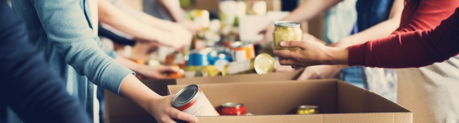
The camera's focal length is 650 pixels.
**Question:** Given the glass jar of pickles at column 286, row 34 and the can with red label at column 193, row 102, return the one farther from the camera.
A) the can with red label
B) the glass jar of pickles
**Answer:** B) the glass jar of pickles

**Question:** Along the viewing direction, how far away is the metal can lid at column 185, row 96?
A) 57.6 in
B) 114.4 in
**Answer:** A) 57.6 in

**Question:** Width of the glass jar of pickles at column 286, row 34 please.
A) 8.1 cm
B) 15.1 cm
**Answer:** A) 8.1 cm

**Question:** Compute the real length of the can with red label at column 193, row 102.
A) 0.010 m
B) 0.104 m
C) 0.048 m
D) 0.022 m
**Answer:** B) 0.104 m

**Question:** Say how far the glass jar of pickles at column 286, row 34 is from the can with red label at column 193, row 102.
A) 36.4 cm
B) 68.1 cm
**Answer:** A) 36.4 cm

